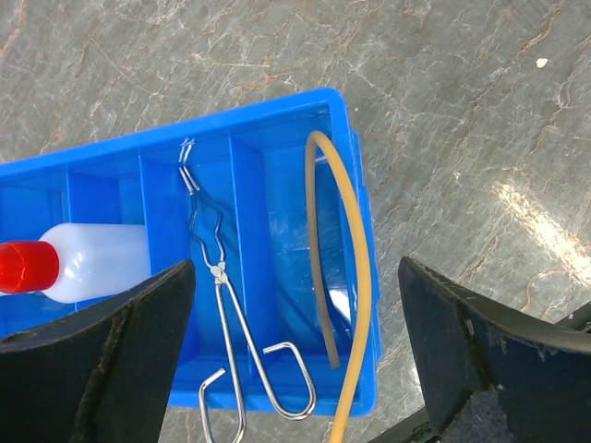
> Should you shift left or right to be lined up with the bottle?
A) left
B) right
A
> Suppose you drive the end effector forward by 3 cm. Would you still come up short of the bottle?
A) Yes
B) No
A
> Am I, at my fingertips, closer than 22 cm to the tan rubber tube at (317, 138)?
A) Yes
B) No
A
